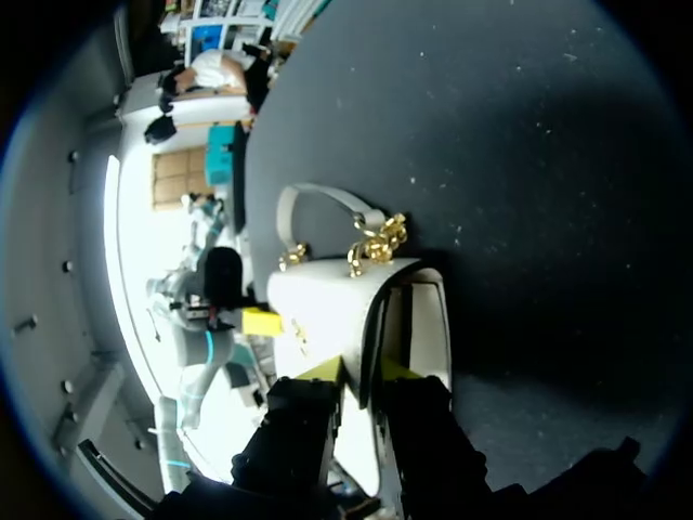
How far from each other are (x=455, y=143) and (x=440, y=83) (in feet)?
0.12

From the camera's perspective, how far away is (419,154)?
0.10 m

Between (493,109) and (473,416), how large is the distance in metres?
0.15

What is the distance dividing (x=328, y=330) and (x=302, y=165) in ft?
0.61

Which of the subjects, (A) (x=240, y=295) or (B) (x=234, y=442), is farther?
(B) (x=234, y=442)

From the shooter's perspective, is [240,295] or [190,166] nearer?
[240,295]

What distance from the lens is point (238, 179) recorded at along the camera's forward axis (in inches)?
43.58

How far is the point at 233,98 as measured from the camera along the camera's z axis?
214.5 centimetres

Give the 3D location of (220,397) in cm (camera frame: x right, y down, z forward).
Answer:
(-202.2, 186.4, 255.3)

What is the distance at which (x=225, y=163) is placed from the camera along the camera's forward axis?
106.1 cm

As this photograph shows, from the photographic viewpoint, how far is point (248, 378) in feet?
9.00

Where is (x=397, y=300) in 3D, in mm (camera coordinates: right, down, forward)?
(18, 14, 105)

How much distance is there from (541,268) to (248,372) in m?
3.42

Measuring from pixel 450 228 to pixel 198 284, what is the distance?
307mm

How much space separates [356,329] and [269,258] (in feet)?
1.19

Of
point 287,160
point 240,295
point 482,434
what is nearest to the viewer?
point 482,434

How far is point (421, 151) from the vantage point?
0.335 feet

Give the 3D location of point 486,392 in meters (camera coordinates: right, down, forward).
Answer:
(0.063, 0.060, 0.089)

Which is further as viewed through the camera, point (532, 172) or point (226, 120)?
point (226, 120)

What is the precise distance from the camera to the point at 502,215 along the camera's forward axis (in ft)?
0.25

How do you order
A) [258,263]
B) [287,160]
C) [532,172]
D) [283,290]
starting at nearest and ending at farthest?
[532,172]
[283,290]
[287,160]
[258,263]

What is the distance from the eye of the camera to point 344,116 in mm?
150

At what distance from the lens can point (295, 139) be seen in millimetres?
239
